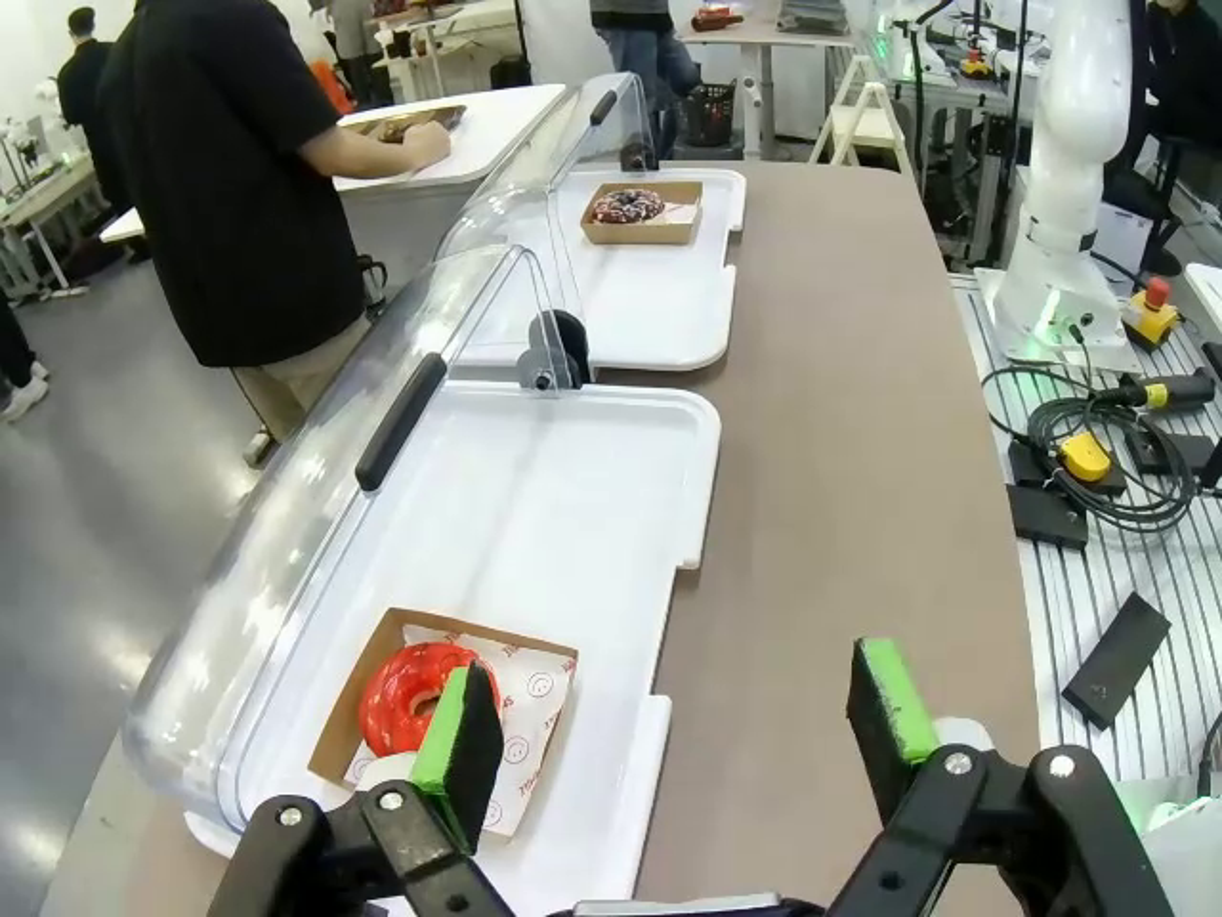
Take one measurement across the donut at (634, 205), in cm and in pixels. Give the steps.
True span ≈ 8.6 cm
Edges: (594, 206), (663, 206)
Span in pixels = 663 − 594 = 69 px
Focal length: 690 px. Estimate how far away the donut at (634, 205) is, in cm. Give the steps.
Depth = focal length × true span ÷ span in pixels = 690 × 8.6 ÷ 69 = 86.0 cm
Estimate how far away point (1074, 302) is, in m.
0.785
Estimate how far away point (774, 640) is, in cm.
44.8
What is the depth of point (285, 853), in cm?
8.1
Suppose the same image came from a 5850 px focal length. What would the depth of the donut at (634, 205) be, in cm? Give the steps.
Depth = focal length × true span ÷ span in pixels = 5850 × 8.6 ÷ 69 = 729.1 cm
